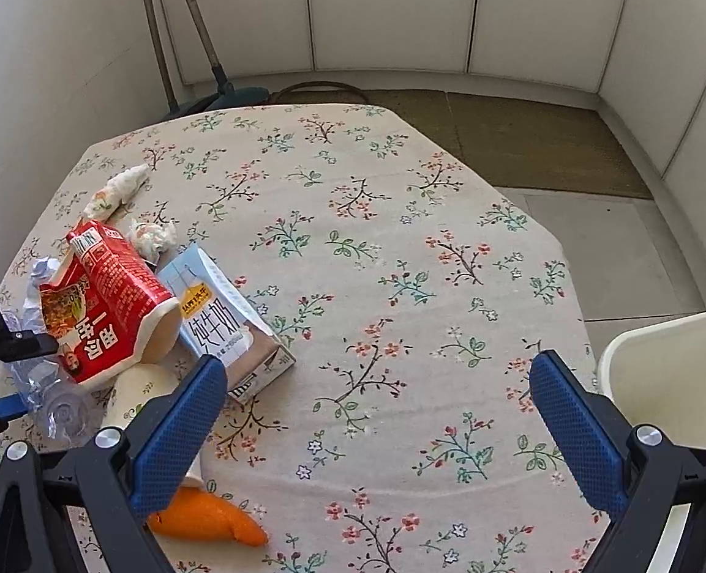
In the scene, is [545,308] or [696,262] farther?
[696,262]

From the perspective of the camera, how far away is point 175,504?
0.18 m

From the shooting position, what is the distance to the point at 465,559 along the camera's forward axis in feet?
0.57

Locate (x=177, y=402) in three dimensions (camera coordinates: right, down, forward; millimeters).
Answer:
(-44, 29, 84)

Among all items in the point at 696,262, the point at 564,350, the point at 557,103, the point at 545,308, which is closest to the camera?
the point at 564,350

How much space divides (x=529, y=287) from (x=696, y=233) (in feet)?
1.89

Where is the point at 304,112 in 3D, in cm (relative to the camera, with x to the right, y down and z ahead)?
(-6.0, -20.4, 41.0)

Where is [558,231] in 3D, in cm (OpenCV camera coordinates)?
(39.3, -10.0, 64.2)

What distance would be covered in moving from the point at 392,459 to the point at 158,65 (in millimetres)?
892

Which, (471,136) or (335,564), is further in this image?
(471,136)

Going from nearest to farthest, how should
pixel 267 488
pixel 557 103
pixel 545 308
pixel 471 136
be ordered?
pixel 267 488 → pixel 545 308 → pixel 471 136 → pixel 557 103

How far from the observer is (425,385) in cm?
24.0

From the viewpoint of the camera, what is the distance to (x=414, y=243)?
12.04 inches

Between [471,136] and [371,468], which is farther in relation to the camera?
[471,136]

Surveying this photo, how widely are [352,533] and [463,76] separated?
1016 mm

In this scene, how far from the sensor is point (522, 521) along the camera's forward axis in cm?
18.3

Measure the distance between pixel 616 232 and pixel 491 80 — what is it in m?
0.53

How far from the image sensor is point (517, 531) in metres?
0.18

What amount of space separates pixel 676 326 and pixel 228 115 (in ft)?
1.73

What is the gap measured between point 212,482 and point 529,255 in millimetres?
297

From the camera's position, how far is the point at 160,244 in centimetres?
29.6

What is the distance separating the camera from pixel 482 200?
1.118ft

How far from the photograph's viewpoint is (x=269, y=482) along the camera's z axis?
0.686ft
